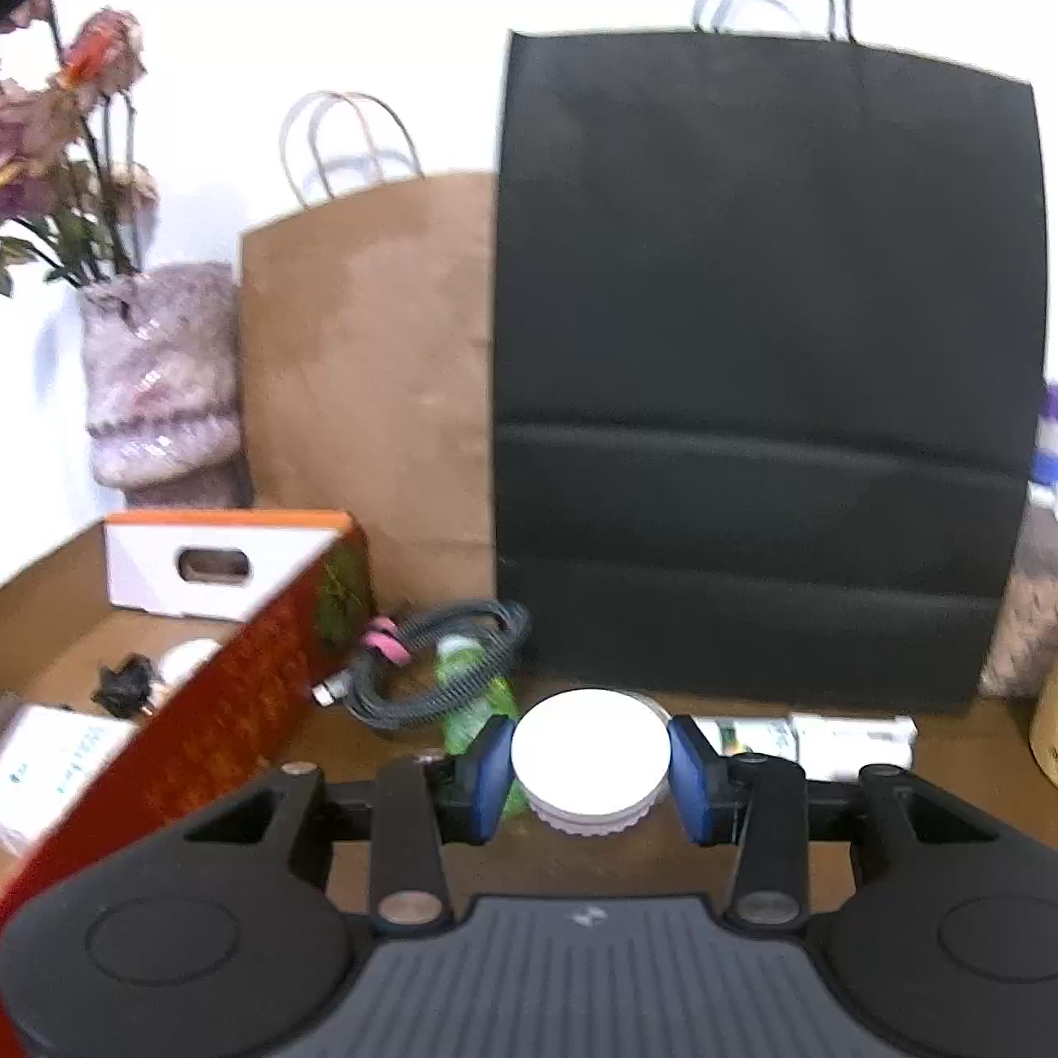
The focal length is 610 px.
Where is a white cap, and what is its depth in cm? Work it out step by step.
Location: (590, 749)
Edges: (512, 763), (670, 763)
Size in the image = 670 − 512 = 158 px
Physical size ≈ 3.0 cm
Depth = focal length × physical size ÷ size in the image = 610 × 3.0 ÷ 158 = 11.6 cm
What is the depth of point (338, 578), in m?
0.306
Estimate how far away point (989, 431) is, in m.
0.226
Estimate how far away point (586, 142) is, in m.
0.217
